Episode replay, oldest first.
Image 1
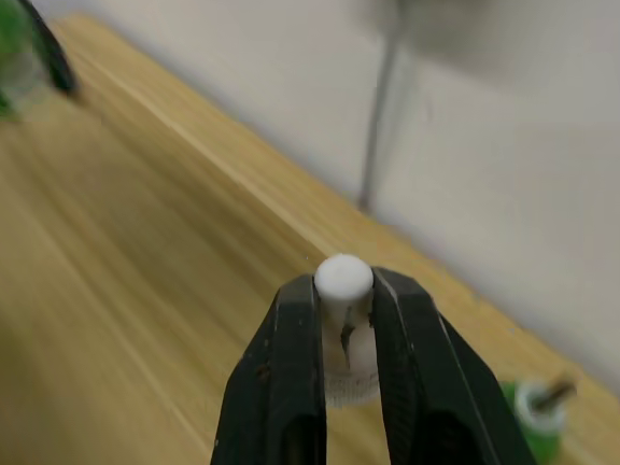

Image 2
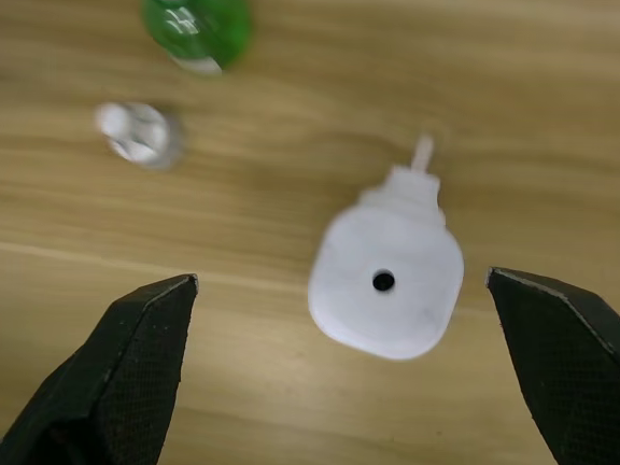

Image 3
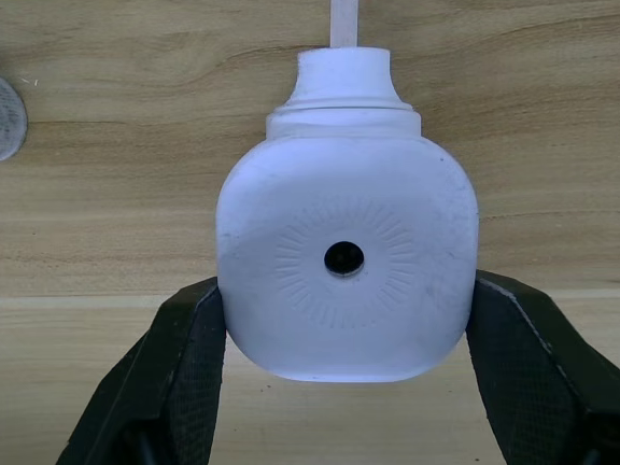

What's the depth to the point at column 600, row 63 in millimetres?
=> 113
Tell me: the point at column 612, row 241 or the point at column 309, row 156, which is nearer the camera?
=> point at column 309, row 156
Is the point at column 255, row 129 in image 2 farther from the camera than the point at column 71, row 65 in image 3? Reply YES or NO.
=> YES
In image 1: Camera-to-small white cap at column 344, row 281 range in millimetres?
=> 92
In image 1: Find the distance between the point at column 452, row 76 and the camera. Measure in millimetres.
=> 229
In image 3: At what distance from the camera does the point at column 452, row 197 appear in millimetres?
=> 84
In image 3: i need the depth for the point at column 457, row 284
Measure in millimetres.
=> 87
